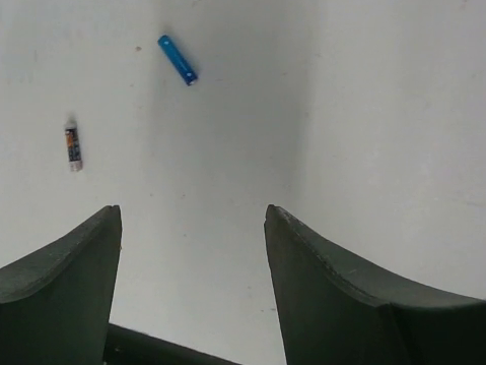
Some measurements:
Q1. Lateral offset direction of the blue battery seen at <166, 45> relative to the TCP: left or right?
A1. left

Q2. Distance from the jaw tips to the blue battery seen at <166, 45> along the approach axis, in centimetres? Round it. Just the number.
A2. 19

